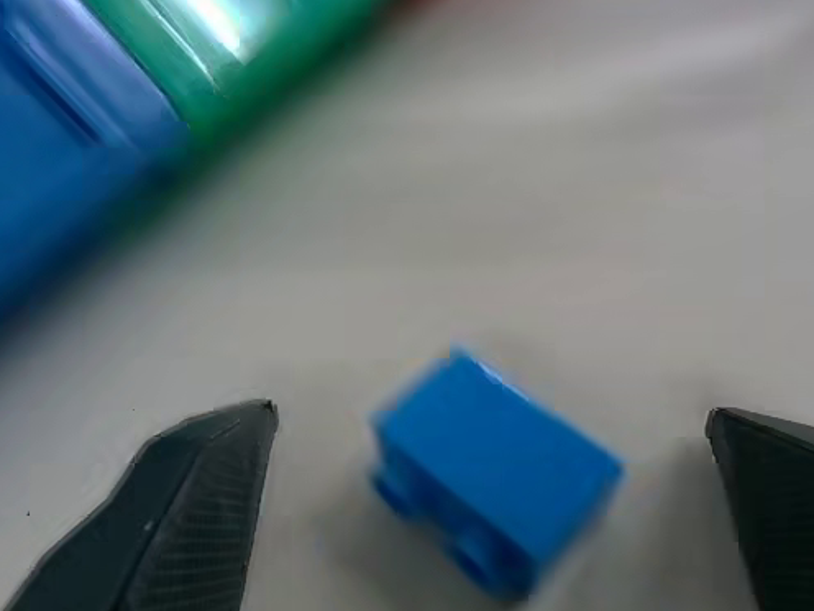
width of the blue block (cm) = 3
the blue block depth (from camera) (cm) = 10
